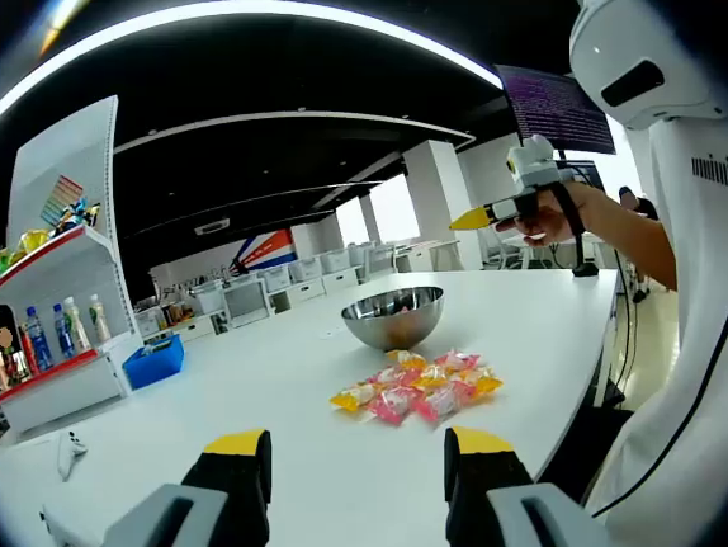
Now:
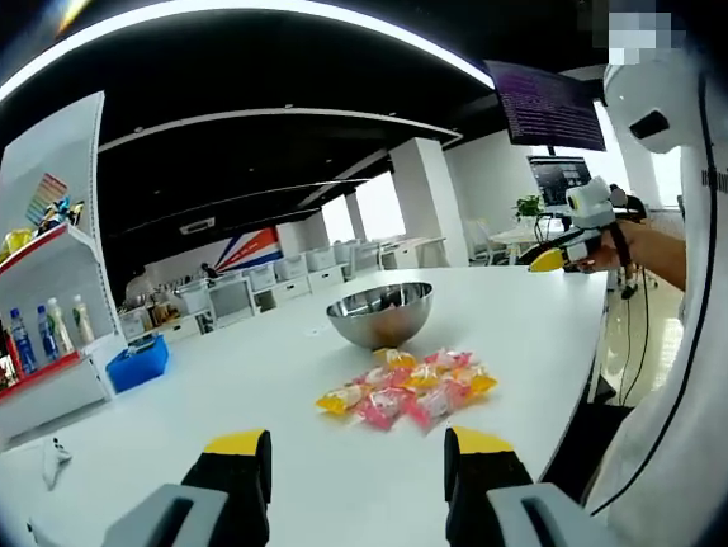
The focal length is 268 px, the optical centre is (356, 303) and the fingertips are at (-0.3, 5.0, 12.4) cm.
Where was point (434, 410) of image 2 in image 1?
[441, 409]
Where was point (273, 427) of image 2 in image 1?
[277, 425]
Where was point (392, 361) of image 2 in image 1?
[403, 361]
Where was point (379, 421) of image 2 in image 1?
[390, 418]
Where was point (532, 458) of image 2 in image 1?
[531, 458]
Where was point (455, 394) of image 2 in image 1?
[462, 394]
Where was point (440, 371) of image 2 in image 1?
[449, 372]
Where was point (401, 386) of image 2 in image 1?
[411, 385]
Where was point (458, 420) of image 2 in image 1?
[462, 419]
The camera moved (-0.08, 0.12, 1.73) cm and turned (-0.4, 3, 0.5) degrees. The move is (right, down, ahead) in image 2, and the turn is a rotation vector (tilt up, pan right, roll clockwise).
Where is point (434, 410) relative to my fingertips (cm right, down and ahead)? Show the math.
Match in image 1: (441, 409)
Lens distortion: small
Without the rotation = (441, 409) rotated by (0.4, -3, -0.5) degrees = (426, 405)
Shift in x = 426 - 434 = -8 px, too small to triangulate
Estimated depth: about 25.9 cm
Right of the camera: about 8.3 cm
Down from the camera: about 11.3 cm
From the fingertips = (right, down, depth) - fingertips = (8.3, 11.3, 25.9) - (-0.3, 5.0, 12.4) = (8.6, 6.3, 13.5) cm
Between the fingers? no
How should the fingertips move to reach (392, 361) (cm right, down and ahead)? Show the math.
Match in image 1: (403, 361)
Lens distortion: small
Without the rotation = (403, 361) rotated by (0.4, -3, -0.5) degrees = (389, 358)
Shift in x = 389 - 392 = -3 px, too small to triangulate
Estimated depth: about 37.2 cm
Right of the camera: about 5.2 cm
Down from the camera: about 8.1 cm
From the fingertips = (right, down, depth) - fingertips = (5.2, 8.1, 37.2) - (-0.3, 5.0, 12.4) = (5.5, 3.1, 24.8) cm
Between the fingers? no
